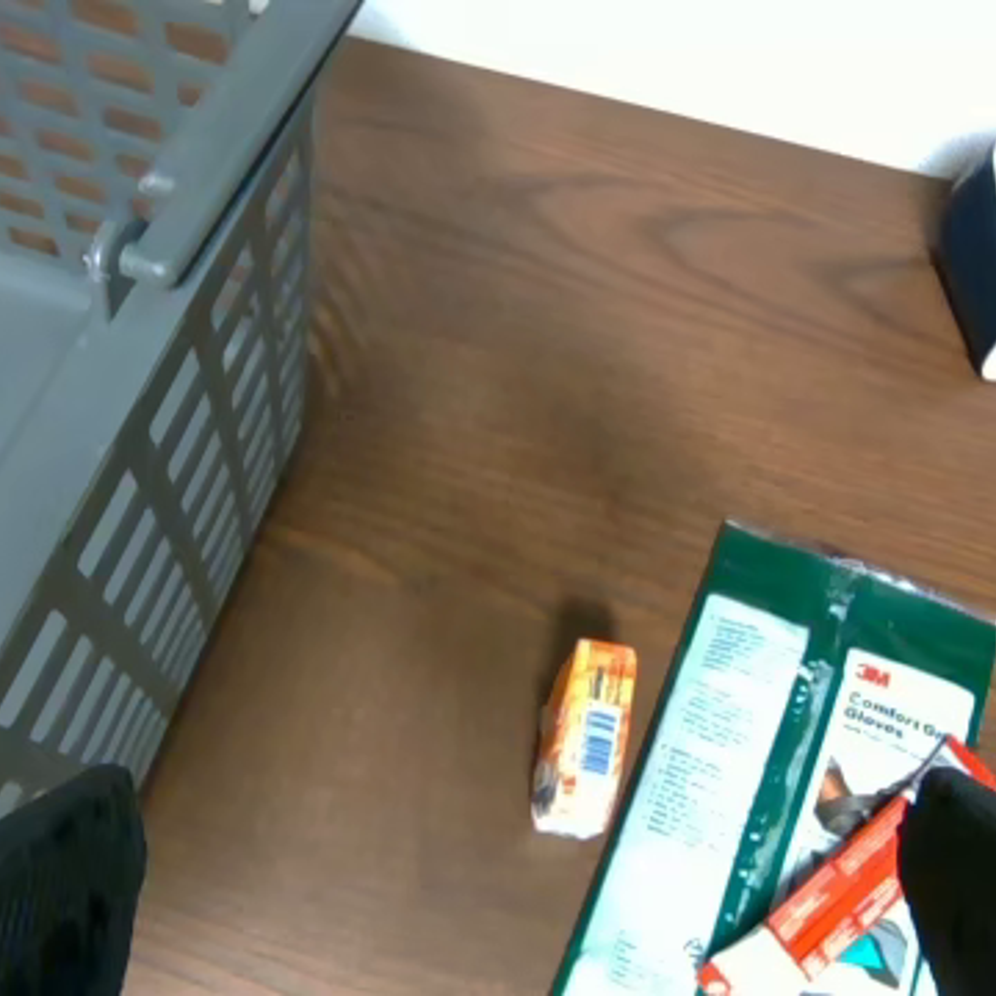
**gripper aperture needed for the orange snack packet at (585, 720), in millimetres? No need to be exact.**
~35 mm

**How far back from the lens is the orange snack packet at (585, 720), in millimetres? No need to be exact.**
~363 mm

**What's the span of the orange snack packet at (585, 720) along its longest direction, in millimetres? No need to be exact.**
~77 mm

